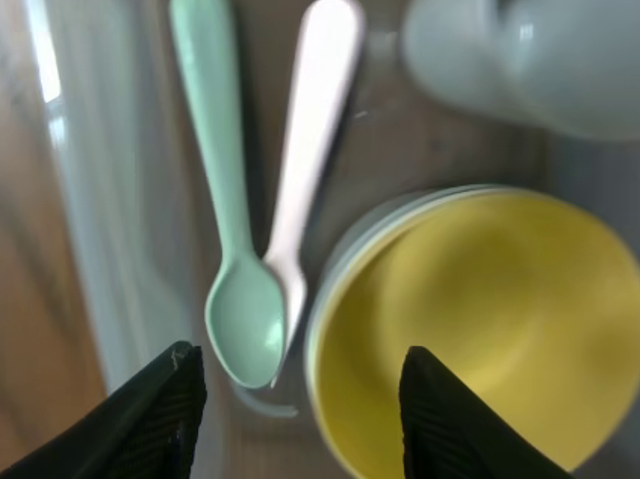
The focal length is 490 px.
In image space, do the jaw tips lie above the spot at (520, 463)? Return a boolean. true
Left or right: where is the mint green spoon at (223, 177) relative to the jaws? left
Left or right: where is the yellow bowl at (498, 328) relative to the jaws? right
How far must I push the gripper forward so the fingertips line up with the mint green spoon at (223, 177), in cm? 11.2 centimetres
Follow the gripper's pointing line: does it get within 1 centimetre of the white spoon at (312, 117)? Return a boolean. false
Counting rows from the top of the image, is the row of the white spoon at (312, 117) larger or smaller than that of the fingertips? smaller
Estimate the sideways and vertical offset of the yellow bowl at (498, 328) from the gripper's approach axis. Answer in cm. right by 8.8 centimetres, down by 6.7 centimetres
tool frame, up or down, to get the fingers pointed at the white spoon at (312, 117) up
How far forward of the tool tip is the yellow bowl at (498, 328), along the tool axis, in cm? 10.1 centimetres
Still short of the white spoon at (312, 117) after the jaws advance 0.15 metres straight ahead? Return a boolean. false
